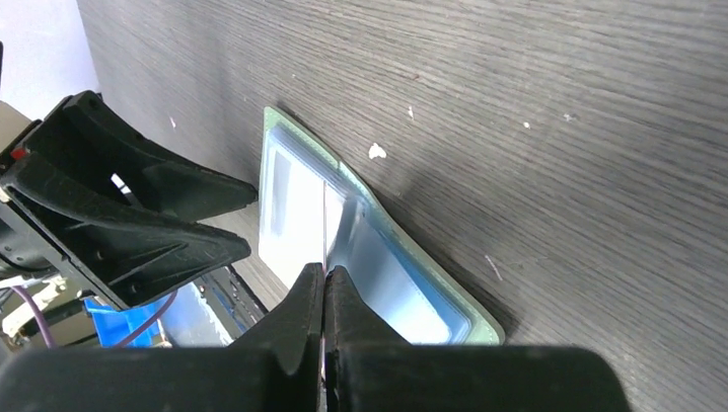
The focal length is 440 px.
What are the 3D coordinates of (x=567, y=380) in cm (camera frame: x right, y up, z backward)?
(1.5, -1.3, -3.3)

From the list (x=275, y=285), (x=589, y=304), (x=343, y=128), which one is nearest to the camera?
(x=589, y=304)

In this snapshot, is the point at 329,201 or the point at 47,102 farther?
the point at 47,102

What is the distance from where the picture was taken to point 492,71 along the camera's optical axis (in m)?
0.129

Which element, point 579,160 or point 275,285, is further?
point 275,285

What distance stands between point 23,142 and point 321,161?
154mm

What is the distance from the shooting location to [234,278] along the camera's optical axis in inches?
15.57

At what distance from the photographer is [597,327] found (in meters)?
0.129

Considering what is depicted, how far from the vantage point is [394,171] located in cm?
17.6

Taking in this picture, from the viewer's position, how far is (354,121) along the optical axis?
0.610 ft

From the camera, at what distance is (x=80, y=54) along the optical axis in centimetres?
64.7

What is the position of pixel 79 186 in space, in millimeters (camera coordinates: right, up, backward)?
(-142, 10, -208)

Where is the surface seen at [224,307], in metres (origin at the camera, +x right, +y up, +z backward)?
(-0.144, -0.104, -0.439)

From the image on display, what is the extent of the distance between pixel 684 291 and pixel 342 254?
124 mm

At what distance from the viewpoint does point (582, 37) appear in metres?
0.108

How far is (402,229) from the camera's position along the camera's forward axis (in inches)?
7.22

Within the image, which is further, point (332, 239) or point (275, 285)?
point (275, 285)

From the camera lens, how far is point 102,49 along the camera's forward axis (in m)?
0.519

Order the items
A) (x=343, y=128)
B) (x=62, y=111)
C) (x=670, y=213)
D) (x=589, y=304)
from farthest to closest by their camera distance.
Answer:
1. (x=62, y=111)
2. (x=343, y=128)
3. (x=589, y=304)
4. (x=670, y=213)

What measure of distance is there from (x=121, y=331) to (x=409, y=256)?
87.3 centimetres

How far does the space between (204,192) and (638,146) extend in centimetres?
24.1

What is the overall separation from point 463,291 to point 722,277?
7.4 cm

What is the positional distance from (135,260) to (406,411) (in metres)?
0.241
